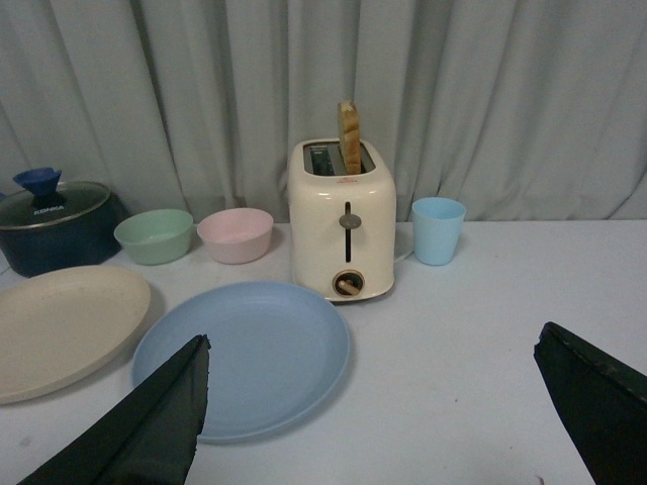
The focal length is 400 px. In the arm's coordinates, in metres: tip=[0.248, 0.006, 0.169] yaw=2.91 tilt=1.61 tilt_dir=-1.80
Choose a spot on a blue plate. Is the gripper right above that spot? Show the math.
Blue plate: pixel (279, 338)
Spot straight below the gripper: below the image
Offset right in the image ~ -0.068 m
Offset up in the image ~ 0.288 m
Image right, in the arm's axes = (cos(yaw), sin(yaw)) = (cos(2.91), sin(2.91)) = (-0.973, 0.230)
Image up, in the arm's axes = (-sin(yaw), cos(yaw)) = (-0.230, -0.973)
Move = offset right * image right + offset up * image up = -0.068 * (-0.973, 0.230) + 0.288 * (-0.230, -0.973) = (0.000, -0.296) m
Target = tip + move = (0.248, 0.006) + (0.000, -0.296) = (0.248, -0.290) m
Distance to move = sqrt(0.000**2 + (-0.296)**2) = 0.296 m
Lined up (within 0.02 m)? 0.296 >= 0.02, so no
